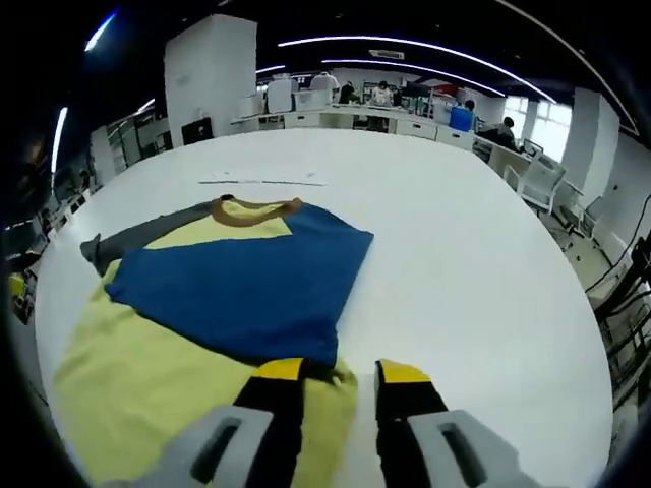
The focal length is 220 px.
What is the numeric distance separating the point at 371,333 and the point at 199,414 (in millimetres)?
138

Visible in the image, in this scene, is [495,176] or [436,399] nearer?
[436,399]

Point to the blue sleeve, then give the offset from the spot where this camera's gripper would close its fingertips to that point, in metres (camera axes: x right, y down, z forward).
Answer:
(244, 284), offset (-0.090, -0.035, 0.044)

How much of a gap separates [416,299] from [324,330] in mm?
83

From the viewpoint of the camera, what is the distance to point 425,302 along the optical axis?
0.17 metres

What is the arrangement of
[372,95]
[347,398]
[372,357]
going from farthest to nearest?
1. [372,95]
2. [372,357]
3. [347,398]

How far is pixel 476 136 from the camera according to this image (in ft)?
5.05

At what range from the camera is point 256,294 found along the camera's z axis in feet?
0.54

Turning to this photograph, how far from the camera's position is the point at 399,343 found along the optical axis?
5.54 inches

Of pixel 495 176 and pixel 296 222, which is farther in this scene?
pixel 495 176

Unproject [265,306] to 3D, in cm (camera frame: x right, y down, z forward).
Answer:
(-5.4, 3.5, 15.5)

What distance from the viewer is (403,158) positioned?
478mm

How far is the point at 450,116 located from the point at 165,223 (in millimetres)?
2605

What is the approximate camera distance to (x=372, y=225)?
0.25m

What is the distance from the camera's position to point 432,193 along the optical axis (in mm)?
326

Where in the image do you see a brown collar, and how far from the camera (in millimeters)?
[254, 211], 261 millimeters

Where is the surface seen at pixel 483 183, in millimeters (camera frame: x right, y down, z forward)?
(354, -184, 404)

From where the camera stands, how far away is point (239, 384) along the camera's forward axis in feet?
0.37

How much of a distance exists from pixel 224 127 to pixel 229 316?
2.92 metres
